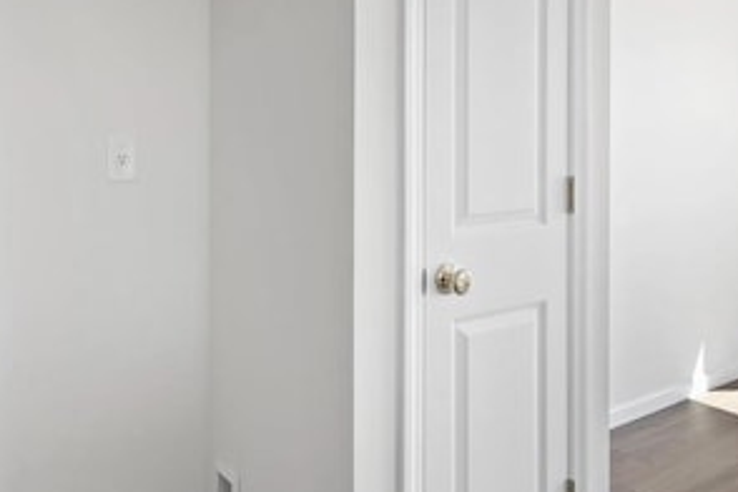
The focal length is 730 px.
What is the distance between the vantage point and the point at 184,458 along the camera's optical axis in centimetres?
219

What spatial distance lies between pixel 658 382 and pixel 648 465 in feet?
2.12

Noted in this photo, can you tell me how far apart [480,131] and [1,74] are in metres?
1.18

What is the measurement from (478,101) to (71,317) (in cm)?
118

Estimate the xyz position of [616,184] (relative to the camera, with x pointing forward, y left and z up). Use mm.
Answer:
(3267, -1142, 291)

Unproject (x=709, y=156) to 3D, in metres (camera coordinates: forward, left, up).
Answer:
(3.63, -1.76, 0.47)

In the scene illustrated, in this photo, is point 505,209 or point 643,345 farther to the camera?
point 643,345

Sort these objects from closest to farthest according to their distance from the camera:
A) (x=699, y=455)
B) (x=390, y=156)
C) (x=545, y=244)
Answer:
1. (x=390, y=156)
2. (x=545, y=244)
3. (x=699, y=455)

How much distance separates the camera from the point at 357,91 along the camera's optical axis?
1489mm

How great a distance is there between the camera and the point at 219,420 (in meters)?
2.16

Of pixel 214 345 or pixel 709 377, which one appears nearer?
pixel 214 345

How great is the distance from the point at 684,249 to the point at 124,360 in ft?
8.89

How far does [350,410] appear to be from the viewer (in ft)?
5.22

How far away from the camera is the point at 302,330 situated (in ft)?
5.69

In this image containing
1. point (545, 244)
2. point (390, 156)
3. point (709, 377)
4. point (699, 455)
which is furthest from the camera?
point (709, 377)

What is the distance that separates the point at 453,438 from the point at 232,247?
0.76 metres

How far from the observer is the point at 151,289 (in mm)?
2076

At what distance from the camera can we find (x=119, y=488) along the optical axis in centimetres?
211

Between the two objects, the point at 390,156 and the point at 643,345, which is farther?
the point at 643,345

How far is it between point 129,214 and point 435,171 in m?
0.89

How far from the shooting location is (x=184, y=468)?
2.20 meters

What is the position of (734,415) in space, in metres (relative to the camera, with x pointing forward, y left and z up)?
(3.49, -1.74, -0.78)

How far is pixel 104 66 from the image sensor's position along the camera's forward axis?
1918 mm
